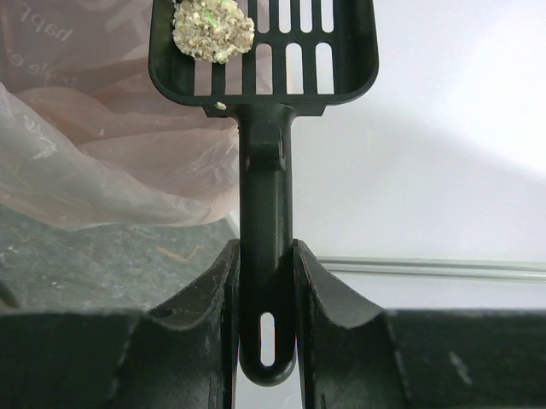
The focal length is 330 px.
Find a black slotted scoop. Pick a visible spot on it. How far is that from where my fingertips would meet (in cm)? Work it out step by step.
Where the fingertips would meet: at (266, 245), depth: about 14.9 cm
Black slotted scoop: at (264, 117), depth: about 14.2 cm
Ahead = object depth - fingertip depth = 14.2 - 14.9 = -0.7 cm
Right of the fingertips: about -0.1 cm
Down from the fingertips: about -5.6 cm
Straight-line distance = sqrt(ahead^2 + right^2 + down^2) = sqrt((-0.7)^2 + (-0.1)^2 + (-5.6)^2) = 5.6 cm
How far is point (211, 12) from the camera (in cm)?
16.4
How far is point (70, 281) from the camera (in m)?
0.382
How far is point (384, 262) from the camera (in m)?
0.725
